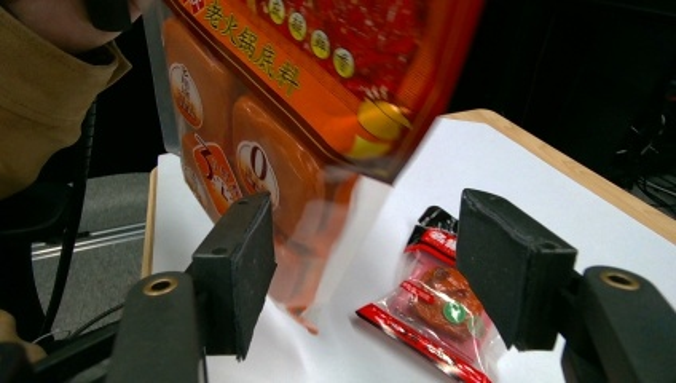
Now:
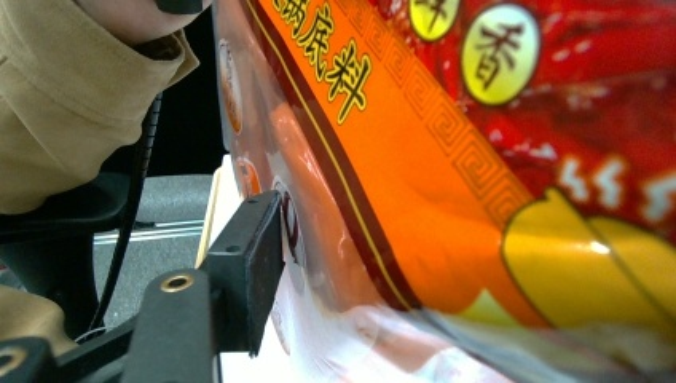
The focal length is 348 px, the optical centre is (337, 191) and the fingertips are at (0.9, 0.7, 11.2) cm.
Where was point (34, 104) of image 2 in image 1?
out of view
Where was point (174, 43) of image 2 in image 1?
[108, 51]
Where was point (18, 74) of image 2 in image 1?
out of view
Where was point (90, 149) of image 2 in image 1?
[33, 151]
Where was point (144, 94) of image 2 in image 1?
[86, 95]
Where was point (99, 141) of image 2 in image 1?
[43, 142]
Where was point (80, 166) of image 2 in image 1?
[23, 169]
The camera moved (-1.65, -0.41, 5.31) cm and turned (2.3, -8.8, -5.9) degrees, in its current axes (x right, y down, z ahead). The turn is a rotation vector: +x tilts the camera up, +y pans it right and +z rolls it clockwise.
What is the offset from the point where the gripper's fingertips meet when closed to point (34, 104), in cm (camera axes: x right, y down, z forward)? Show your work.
Same point in image 1: out of view, so can't triangulate
Depth by eye ≈ 21.7 cm
Right of the camera ≈ -19.1 cm
Down from the camera ≈ -5.5 cm
From the fingertips = (right, down, depth) - fingertips = (-19.1, -5.5, 21.7) - (0.9, 0.7, 11.2) = (-20.0, -6.2, 10.5) cm
Between the fingers? no
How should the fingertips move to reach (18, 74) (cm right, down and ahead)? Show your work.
Same point in image 1: out of view, so can't triangulate
Depth by eye ≈ 21.1 cm
Right of the camera ≈ -19.5 cm
Down from the camera ≈ -7.2 cm
From the fingertips = (right, down, depth) - fingertips = (-19.5, -7.2, 21.1) - (0.9, 0.7, 11.2) = (-20.4, -7.9, 9.9) cm
Between the fingers? no
